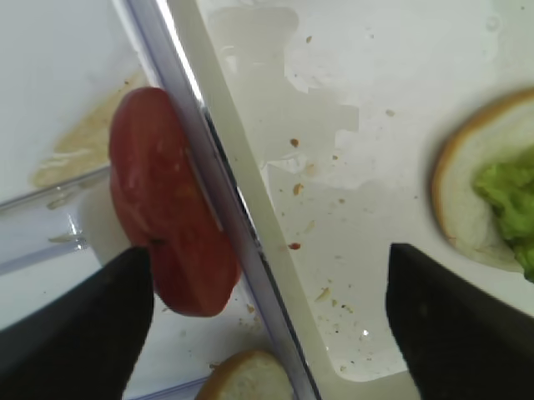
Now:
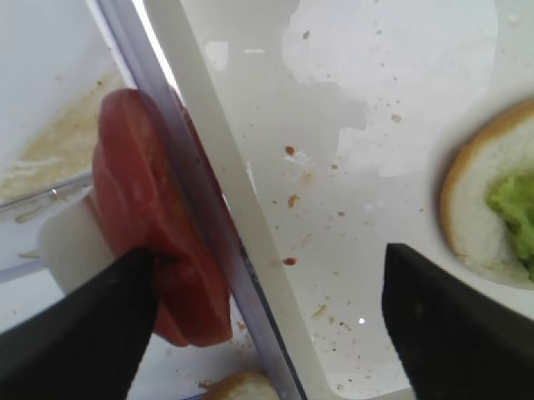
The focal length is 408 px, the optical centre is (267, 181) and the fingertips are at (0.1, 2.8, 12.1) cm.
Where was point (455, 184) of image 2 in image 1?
[444, 172]
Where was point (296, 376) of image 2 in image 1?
[302, 356]
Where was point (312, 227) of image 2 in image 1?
[315, 214]
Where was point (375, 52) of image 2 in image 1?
[370, 54]
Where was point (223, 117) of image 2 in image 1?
[236, 113]
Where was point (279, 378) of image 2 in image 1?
[288, 359]
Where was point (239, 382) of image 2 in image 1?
[248, 357]
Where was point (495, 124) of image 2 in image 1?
[478, 117]
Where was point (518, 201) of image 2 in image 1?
[501, 186]
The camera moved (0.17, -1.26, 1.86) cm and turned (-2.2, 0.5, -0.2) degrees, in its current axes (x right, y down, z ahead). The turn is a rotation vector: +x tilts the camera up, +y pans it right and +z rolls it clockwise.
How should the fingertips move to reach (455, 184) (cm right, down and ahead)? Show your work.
In image 1: (444, 172)
Lens distortion: small
With the camera's turn undone = (444, 172) rotated by (2.2, -0.5, 0.2) degrees = (440, 157)
Parallax in y = 157 - 184 = -27 px
Pixels from centre = 157 - 181 = -24 px
Depth = (focal length * move down - pixels from centre * move ahead) / parallax = (408 * (-1.26) - (-24) * 1.86) / (-27) = (-514.08 - (-44.64)) / (-27) = -469.44 / (-27) = 17.4 cm
Right of the camera = (x - centre x) * depth / focal length = (455 - 267) * 17.4 / 408 = 8.0 cm
Down from the camera = (y - centre y) * depth / focal length = (184 - 181) * 17.4 / 408 = 0.1 cm
From the fingertips = (right, down, depth) - fingertips = (8.0, 0.1, 17.4) - (0.1, 2.8, 12.1) = (7.9, -2.7, 5.3) cm
Between the fingers? no
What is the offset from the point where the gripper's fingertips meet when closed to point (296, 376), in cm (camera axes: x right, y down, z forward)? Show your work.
In image 1: (302, 356)
Lens distortion: small
With the camera's turn undone = (302, 356) rotated by (2.2, -0.5, 0.2) degrees = (297, 338)
Parallax in y = 338 - 376 = -38 px
Pixels from centre = 338 - 181 = 157 px
Depth = (focal length * move down - pixels from centre * move ahead) / parallax = (408 * (-1.26) - 157 * 1.86) / (-38) = (-514.08 - 292.02) / (-38) = -806.1 / (-38) = 21.2 cm
Right of the camera = (x - centre x) * depth / focal length = (296 - 267) * 21.2 / 408 = 1.5 cm
Down from the camera = (y - centre y) * depth / focal length = (376 - 181) * 21.2 / 408 = 10.1 cm
From the fingertips = (right, down, depth) - fingertips = (1.5, 10.1, 21.2) - (0.1, 2.8, 12.1) = (1.4, 7.3, 9.1) cm
Between the fingers? no
